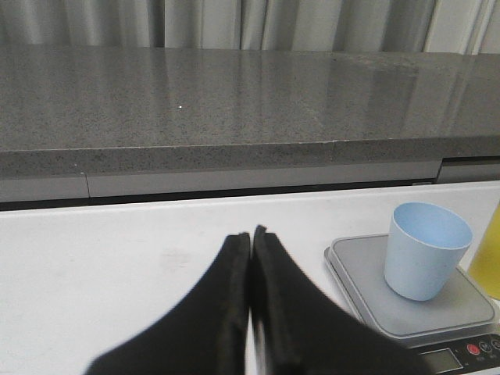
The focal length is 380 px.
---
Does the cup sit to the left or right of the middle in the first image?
Right.

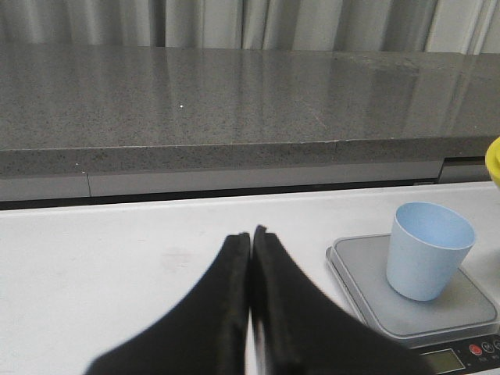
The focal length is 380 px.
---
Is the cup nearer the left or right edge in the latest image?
Right.

